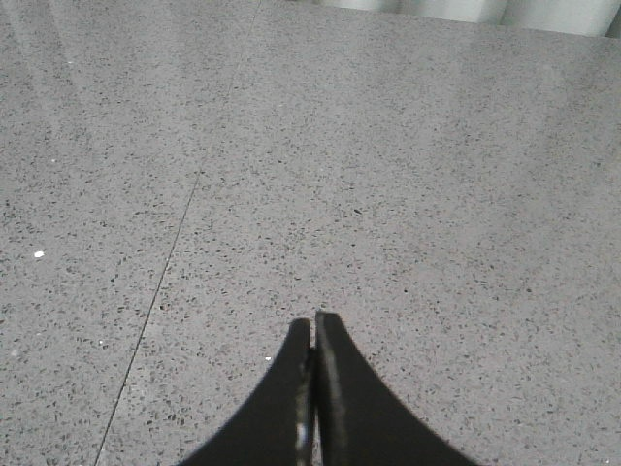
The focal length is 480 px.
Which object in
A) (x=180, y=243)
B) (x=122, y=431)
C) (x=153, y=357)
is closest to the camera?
(x=122, y=431)

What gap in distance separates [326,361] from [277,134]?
33.8cm

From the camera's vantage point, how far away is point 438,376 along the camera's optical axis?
27.1cm

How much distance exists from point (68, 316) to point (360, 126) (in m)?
0.278

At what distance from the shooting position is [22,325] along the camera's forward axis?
0.270 metres

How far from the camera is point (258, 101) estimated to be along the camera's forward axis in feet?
1.454

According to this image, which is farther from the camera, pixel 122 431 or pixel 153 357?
pixel 153 357

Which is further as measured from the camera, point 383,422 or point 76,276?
point 76,276

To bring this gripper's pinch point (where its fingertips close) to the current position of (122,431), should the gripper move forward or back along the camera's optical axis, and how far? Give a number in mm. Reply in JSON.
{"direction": "forward", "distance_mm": 120}

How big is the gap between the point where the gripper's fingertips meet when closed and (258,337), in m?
0.167

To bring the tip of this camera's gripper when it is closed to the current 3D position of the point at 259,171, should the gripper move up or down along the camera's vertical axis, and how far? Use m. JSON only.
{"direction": "up", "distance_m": 0.072}

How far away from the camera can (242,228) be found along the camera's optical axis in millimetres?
333

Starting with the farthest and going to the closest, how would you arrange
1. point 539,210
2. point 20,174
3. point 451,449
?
point 539,210 > point 20,174 > point 451,449

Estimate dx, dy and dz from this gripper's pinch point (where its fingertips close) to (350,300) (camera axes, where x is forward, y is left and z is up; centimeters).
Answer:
(18.4, -2.4, -1.8)

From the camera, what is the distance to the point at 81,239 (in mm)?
315

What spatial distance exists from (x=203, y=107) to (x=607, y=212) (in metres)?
0.346

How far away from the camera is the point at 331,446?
0.066m

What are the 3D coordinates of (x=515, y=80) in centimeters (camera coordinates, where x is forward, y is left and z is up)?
(51.2, -22.1, 15.0)

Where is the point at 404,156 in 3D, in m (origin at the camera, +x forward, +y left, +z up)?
(0.405, -0.082, 0.055)

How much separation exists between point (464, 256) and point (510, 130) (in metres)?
0.175

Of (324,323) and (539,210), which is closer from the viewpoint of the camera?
(324,323)

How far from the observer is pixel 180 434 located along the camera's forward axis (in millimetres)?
238

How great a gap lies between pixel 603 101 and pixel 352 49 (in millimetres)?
265

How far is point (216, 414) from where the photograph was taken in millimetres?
246

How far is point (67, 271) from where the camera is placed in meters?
0.297

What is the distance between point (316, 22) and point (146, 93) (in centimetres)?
23.6

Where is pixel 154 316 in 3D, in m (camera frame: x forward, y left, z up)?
(0.281, 0.089, -0.056)
